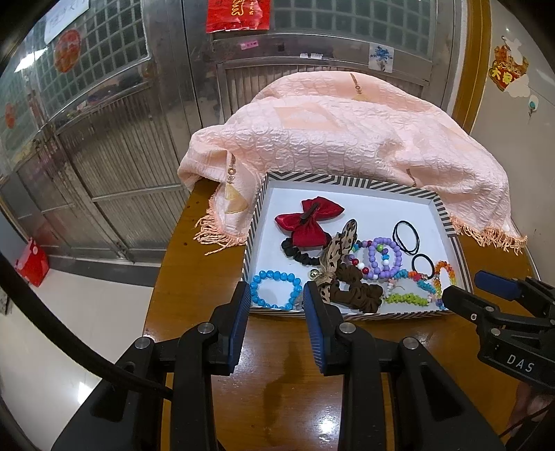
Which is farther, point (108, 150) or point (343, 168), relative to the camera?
point (108, 150)

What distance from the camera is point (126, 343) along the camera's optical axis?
88.8cm

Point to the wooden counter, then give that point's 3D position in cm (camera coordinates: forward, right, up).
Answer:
(194, 264), at (29.4, -12.2, -4.6)

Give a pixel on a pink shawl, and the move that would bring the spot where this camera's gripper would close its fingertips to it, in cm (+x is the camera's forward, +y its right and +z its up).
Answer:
[347, 139], offset (17.2, 11.0, 18.4)

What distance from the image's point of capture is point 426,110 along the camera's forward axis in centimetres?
40.0

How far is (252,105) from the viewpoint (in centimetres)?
39.8

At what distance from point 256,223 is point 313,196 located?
0.393 ft

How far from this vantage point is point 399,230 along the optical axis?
0.31 m

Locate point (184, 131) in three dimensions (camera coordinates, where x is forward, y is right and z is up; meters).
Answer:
(0.588, -0.303, 0.330)

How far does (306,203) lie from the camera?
33.9 centimetres

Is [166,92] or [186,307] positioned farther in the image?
[166,92]

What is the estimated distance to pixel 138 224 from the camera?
950 mm

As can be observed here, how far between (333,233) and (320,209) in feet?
0.14

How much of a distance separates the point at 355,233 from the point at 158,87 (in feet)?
2.18

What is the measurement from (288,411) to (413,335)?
0.595 ft

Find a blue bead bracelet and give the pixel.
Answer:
(276, 290)

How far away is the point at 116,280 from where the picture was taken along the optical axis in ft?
3.73

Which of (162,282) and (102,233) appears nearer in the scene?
(162,282)

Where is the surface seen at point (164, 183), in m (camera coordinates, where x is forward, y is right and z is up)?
(0.754, -0.456, 0.200)

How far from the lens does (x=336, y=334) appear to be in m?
0.07
